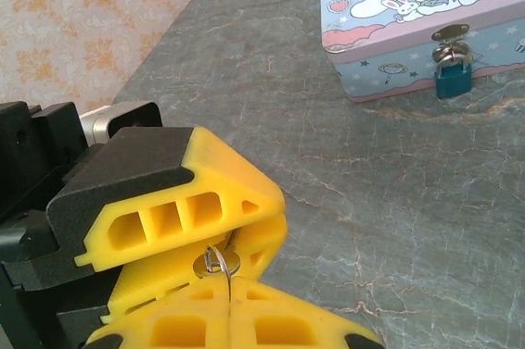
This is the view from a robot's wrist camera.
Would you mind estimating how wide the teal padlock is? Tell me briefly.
Close to 26 mm.
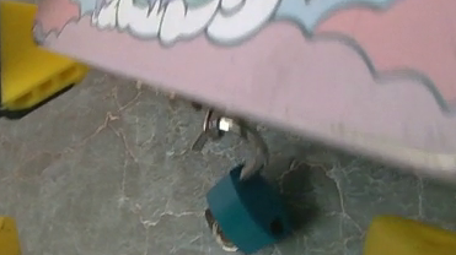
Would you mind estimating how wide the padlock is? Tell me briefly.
Close to 22 mm.
